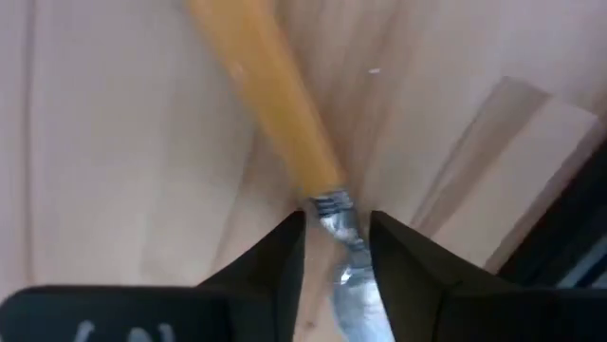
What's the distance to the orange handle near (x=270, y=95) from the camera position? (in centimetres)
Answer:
Depth: 8.4 cm.
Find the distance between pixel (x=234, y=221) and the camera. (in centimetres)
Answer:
Roughly 11.1 cm.
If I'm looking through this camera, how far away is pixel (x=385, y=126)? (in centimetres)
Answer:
Around 9.9 cm.
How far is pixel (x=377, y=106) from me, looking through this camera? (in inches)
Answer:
About 3.8 in.
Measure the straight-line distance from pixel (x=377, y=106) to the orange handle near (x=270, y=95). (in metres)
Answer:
Close to 0.034 m.
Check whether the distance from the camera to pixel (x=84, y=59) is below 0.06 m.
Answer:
no
